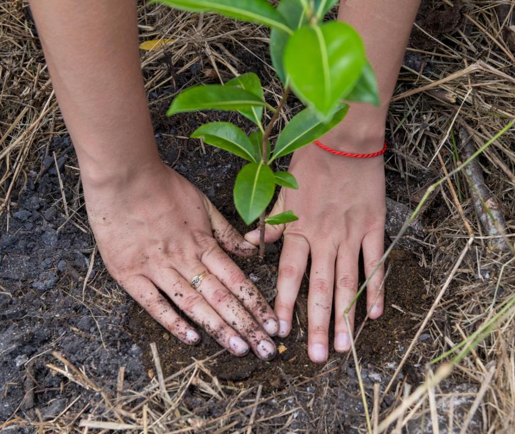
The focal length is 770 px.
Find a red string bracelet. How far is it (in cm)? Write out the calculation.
Pixel: (350, 153)
Opposite edges: (315, 144), (383, 153)
Span in the image = sqrt((383 - 315)^2 + (153 - 144)^2) = 69 px
Actual span: about 6.2 cm
Distance from the camera = focal length * actual span / span in the image = 770 * 6.2 / 69 = 69.2 cm
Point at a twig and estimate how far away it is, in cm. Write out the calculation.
Pixel: (483, 197)
Opposite edges: (461, 129), (502, 249)
Span in the image = sqrt((502 - 461)^2 + (249 - 129)^2) = 127 px
Actual span: about 11.4 cm
Distance from the camera = focal length * actual span / span in the image = 770 * 11.4 / 127 = 69.1 cm
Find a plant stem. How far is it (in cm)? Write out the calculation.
Pixel: (266, 161)
Opposite edges: (261, 260), (286, 87)
Span in the image = sqrt((286 - 261)^2 + (260 - 87)^2) = 175 px
Actual span: about 12.4 cm
Distance from the camera = focal length * actual span / span in the image = 770 * 12.4 / 175 = 54.6 cm
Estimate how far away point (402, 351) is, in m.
0.65
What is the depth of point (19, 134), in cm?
77.4
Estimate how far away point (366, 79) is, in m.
0.48
